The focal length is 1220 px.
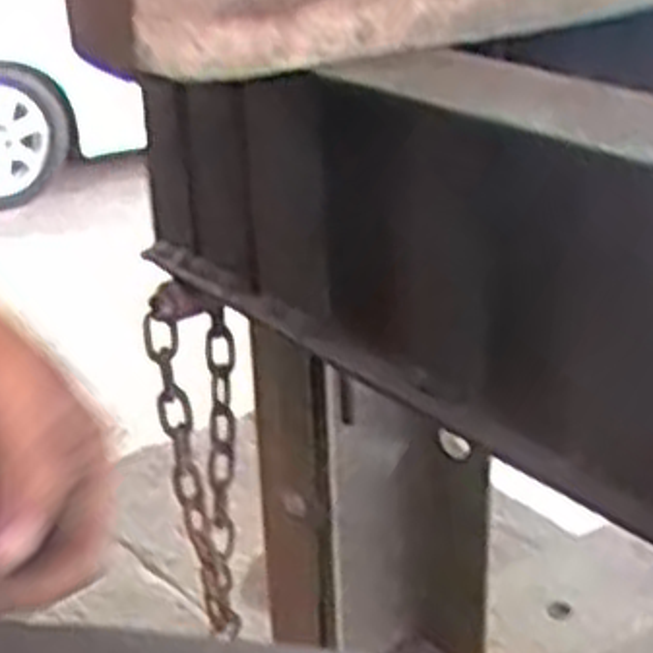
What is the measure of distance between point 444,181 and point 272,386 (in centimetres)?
30.0

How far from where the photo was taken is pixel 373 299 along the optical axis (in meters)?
0.494

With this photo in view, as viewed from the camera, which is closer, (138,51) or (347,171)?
(138,51)

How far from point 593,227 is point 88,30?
0.209m

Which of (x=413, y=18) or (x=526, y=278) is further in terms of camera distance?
(x=413, y=18)

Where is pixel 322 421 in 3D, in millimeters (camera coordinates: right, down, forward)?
(-2, 53, 679)

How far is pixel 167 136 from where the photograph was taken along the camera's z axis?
1.968 feet

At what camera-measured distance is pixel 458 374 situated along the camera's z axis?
45.9cm

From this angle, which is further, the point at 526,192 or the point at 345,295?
the point at 345,295

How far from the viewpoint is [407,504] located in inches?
31.82

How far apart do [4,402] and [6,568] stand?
0.176ft

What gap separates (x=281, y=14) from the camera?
17.78 inches

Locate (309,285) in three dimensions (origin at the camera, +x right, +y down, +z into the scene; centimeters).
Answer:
(-0.8, -1.8, 53.0)

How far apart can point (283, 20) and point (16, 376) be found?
16.4 centimetres

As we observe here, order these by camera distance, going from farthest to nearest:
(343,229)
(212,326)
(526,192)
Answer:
(212,326) → (343,229) → (526,192)

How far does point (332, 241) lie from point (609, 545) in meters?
0.629

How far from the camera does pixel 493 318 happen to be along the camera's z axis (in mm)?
436

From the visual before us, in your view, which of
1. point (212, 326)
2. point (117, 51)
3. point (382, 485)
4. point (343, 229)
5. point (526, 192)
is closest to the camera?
point (526, 192)

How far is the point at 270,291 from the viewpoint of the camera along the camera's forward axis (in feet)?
1.826

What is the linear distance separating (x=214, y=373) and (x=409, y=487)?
176mm

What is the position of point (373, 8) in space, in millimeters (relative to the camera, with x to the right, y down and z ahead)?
(18, -122, 474)

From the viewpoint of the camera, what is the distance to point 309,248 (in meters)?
0.524

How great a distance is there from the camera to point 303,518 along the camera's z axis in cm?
71.9
